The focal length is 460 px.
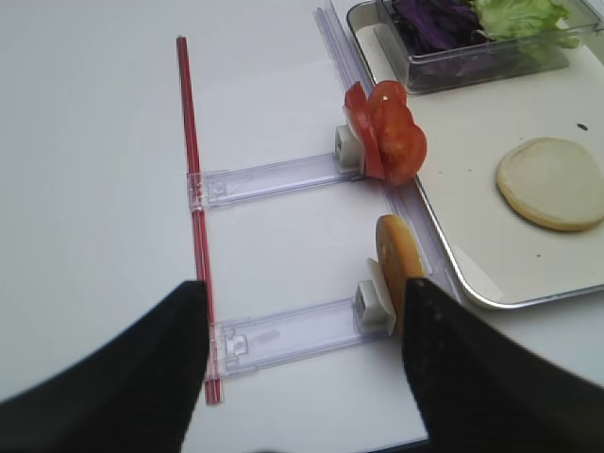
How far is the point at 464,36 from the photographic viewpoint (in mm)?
472

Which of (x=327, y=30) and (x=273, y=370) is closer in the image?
(x=273, y=370)

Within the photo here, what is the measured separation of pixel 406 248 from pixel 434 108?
23.4 cm

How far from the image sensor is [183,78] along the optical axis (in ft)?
1.61

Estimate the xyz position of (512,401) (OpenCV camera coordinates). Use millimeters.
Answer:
(29, 27, 64)

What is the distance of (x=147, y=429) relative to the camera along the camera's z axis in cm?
7.9

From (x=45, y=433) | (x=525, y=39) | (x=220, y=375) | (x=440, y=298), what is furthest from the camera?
(x=525, y=39)

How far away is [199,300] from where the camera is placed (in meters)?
0.11

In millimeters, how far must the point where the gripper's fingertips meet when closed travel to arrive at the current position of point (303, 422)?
214

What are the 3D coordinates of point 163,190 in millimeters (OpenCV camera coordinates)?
(-124, -13, 411)

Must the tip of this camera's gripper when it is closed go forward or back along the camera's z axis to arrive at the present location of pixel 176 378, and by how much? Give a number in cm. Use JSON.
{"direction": "back", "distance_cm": 2.6}

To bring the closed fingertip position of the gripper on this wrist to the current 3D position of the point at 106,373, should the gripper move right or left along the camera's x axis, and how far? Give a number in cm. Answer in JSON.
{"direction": "left", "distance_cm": 3.2}

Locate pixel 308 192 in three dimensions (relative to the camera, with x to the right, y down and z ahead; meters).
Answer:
(0.004, -0.010, 0.403)

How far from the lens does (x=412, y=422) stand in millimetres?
300

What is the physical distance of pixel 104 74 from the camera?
499mm

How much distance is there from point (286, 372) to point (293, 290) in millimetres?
60

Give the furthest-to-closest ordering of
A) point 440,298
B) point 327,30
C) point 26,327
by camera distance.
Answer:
point 327,30 > point 26,327 > point 440,298

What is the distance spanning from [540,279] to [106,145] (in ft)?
1.29

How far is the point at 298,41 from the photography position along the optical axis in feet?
1.70

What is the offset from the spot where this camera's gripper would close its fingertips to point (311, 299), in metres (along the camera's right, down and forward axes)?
(0.006, 0.044, 0.228)

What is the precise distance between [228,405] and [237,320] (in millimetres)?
58

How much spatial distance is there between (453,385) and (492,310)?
275 millimetres

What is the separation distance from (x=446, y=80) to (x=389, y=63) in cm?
6.6

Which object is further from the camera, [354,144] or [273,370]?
[354,144]

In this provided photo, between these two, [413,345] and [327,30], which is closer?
[413,345]

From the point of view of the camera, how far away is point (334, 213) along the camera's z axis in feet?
1.28

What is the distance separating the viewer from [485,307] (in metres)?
0.33
